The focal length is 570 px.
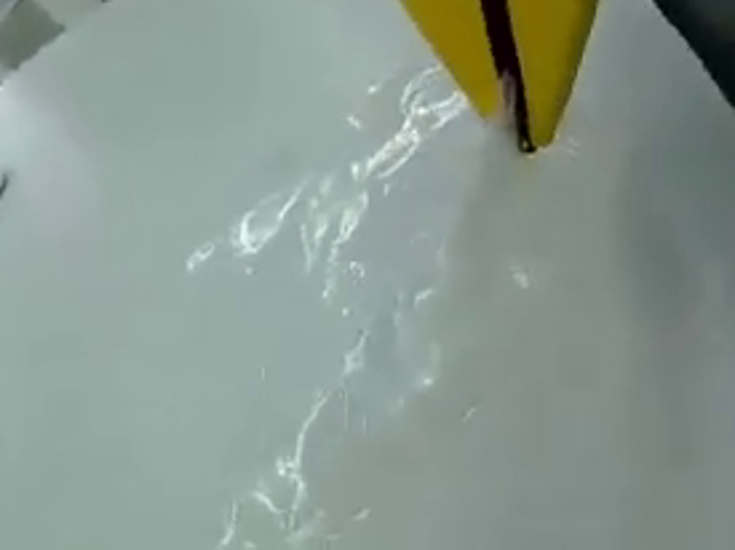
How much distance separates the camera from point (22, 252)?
39.8 cm

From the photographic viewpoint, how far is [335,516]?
0.559ft

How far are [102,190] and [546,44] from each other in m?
0.354

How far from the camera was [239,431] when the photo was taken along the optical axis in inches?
8.09

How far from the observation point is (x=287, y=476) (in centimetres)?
18.6

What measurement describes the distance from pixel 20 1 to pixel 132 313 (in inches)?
147.58

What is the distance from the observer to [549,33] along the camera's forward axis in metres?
0.118

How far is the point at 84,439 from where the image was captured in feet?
0.782

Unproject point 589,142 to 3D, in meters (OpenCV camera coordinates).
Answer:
(0.093, -0.054, 0.215)

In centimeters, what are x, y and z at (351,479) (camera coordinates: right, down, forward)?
(-0.3, 6.6, 17.6)

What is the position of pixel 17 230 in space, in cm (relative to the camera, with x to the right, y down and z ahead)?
(-30.4, -4.7, 43.1)

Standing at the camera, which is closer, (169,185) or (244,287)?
(244,287)

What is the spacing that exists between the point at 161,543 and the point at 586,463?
0.155 metres

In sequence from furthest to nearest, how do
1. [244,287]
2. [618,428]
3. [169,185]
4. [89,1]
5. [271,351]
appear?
[89,1]
[169,185]
[244,287]
[271,351]
[618,428]

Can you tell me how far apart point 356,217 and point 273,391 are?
0.084 metres

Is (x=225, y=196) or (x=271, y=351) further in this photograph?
(x=225, y=196)

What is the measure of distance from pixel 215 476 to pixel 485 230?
0.453 ft

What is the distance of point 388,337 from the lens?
204 mm

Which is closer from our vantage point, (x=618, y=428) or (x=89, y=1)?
(x=618, y=428)

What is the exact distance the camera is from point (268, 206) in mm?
278

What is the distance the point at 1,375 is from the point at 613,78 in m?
0.390

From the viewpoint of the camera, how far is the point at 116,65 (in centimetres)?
56.2

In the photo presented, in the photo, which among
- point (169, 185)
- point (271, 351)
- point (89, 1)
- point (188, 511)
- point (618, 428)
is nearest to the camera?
point (618, 428)
